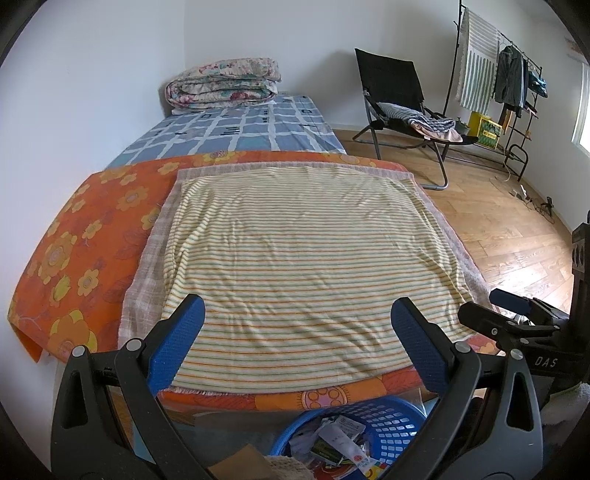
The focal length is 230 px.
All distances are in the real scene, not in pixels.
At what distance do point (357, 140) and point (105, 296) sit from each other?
1760 millimetres

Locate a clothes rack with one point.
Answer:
(521, 51)

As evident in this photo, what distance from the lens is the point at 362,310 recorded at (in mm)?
298

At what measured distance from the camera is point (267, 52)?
4.438ft

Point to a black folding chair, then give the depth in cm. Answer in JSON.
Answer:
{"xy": [402, 100], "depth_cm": 131.4}

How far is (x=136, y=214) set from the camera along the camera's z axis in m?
0.432

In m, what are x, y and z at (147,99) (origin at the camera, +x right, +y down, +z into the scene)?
(-0.853, -0.765, 0.937)

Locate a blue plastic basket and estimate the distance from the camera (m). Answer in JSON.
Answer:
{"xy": [387, 417], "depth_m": 0.279}

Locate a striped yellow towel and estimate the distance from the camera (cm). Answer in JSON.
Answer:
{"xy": [302, 259], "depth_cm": 35.8}

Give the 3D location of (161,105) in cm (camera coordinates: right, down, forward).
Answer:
(-86.1, -81.5, 110.7)

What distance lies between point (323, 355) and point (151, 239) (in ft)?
1.172

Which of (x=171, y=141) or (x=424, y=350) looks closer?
(x=424, y=350)

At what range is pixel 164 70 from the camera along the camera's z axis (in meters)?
1.016

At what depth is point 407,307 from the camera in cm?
9.5

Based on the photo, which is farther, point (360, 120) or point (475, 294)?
point (360, 120)

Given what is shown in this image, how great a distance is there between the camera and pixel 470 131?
4.770 ft

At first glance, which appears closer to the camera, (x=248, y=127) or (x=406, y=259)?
(x=406, y=259)

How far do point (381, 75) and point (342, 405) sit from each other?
184.4 centimetres

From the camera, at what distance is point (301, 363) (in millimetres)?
244

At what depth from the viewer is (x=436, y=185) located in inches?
47.18

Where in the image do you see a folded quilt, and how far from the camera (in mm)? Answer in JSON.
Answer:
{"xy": [221, 83], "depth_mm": 1128}

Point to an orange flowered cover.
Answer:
[81,240]

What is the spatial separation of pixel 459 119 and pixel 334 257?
6.568ft
